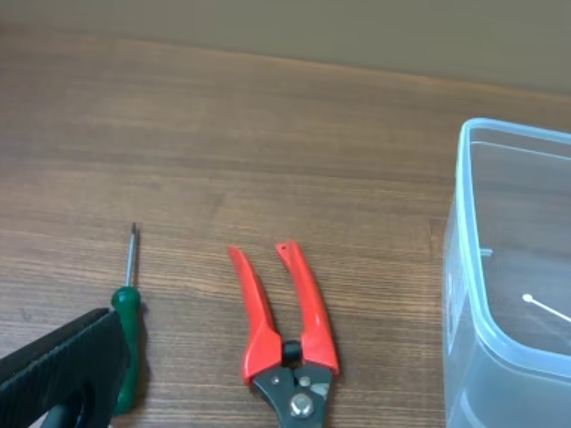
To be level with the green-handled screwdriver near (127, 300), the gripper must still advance 140 millimeters.
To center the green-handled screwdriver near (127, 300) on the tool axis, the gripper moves 132 millimeters to the left and 120 millimeters down.
